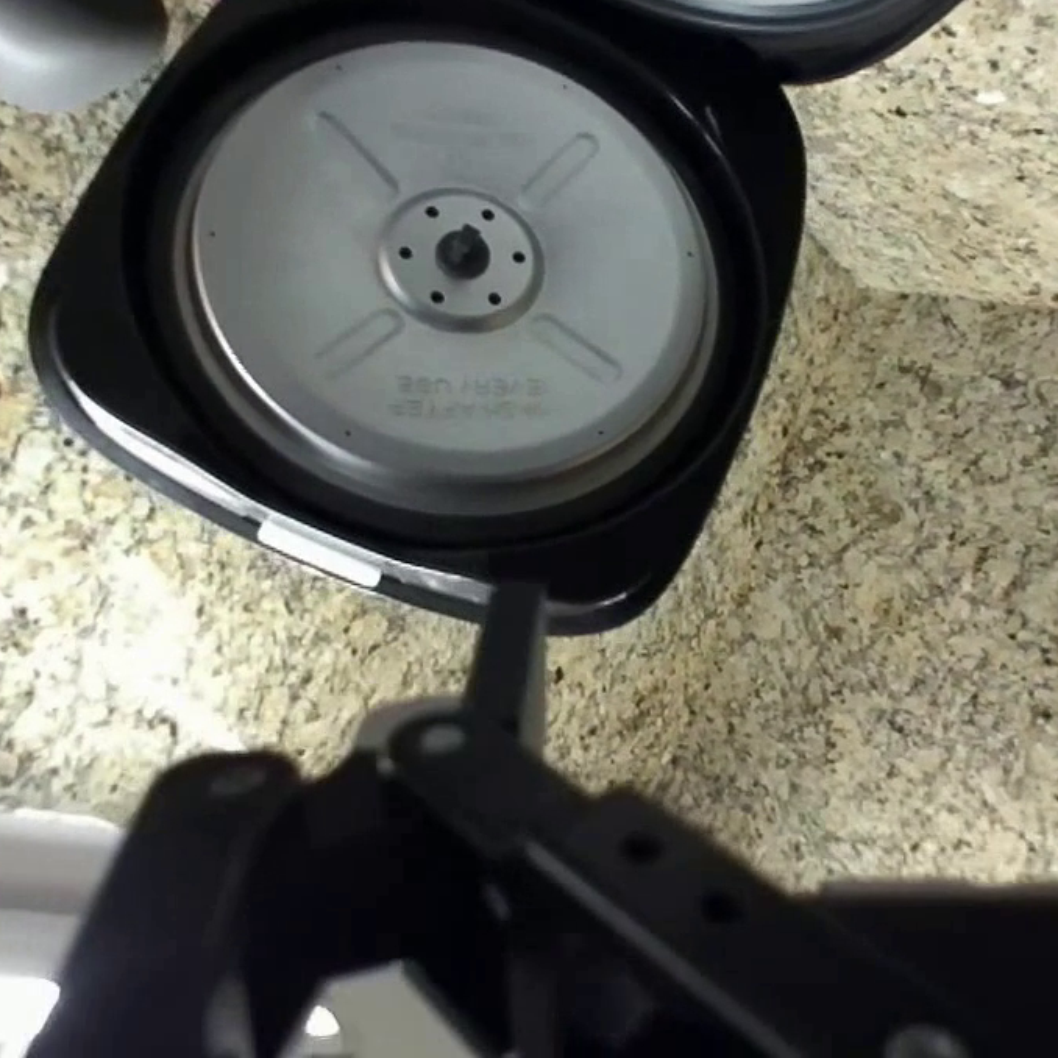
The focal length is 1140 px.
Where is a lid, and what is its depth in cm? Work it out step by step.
Position in the image: (448, 256)
Endpoints: (182, 240), (715, 316)
Apparent size = sqrt((715 - 182)^2 + (316 - 240)^2) = 538 px
Real size ≈ 18.3 cm
Depth = focal length * real size / apparent size = 1140 * 18.3 / 538 = 38.8 cm
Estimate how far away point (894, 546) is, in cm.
105.2
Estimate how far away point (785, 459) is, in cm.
111.1
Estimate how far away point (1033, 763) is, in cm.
93.7
